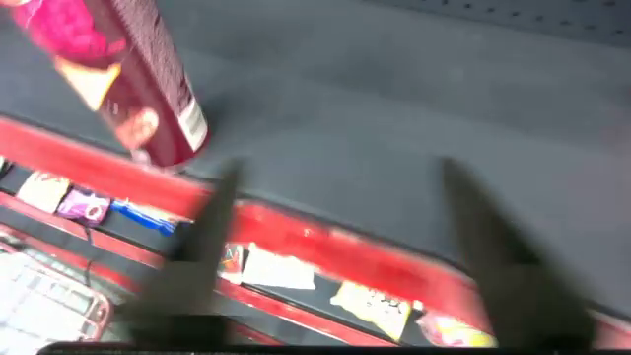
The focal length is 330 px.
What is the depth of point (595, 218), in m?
0.232
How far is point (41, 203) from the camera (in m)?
0.714
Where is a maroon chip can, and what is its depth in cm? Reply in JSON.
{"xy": [104, 38], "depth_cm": 16.9}
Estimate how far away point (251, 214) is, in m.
0.236
